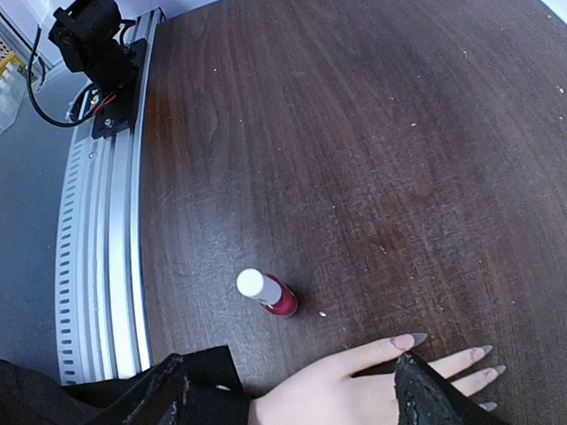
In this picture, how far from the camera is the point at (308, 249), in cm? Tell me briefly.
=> The estimated depth of the point at (308, 249) from the camera is 24.5 cm.
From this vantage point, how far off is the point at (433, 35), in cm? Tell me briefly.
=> The camera sees the point at (433, 35) at a depth of 31.6 cm.
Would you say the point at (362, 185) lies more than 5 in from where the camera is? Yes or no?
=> Yes
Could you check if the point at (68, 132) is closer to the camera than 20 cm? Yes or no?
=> No
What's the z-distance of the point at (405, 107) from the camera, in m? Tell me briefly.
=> Seen from the camera, the point at (405, 107) lies at a depth of 0.280 m.
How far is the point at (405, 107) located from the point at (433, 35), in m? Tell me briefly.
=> A string stretched from the point at (405, 107) to the point at (433, 35) would measure 0.145 m.
